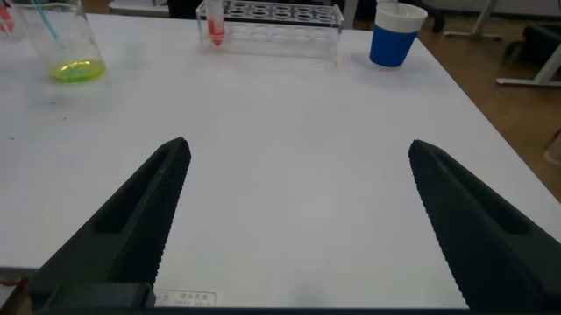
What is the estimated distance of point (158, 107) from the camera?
15.03 inches

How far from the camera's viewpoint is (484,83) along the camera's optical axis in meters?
2.004

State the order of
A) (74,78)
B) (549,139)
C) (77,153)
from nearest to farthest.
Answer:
1. (77,153)
2. (74,78)
3. (549,139)

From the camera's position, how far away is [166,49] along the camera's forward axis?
0.512m

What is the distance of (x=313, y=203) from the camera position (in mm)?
281

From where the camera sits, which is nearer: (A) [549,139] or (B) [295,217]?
(B) [295,217]

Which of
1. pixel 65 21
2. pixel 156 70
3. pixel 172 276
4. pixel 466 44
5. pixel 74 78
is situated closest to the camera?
pixel 172 276

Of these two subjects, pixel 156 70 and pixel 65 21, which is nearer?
pixel 65 21

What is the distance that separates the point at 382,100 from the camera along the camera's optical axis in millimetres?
423

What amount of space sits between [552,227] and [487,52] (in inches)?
110.60

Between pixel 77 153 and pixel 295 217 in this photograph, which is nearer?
pixel 295 217

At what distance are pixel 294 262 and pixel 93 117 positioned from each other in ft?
1.016

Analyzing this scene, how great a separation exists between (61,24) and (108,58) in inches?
4.49

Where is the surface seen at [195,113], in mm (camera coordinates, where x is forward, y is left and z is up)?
(376, 110, 63)

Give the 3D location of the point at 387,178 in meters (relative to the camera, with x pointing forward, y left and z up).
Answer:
(0.310, -0.119, -0.020)

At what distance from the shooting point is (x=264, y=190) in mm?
289

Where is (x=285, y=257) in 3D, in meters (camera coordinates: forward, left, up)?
(0.238, -0.006, -0.081)

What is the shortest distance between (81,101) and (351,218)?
1.244 feet

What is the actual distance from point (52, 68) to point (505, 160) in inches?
23.89

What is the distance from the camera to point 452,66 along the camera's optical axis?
2.191m

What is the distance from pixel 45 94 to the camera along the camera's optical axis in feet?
1.278

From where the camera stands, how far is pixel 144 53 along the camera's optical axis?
0.495m

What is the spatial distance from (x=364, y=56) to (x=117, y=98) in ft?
1.388
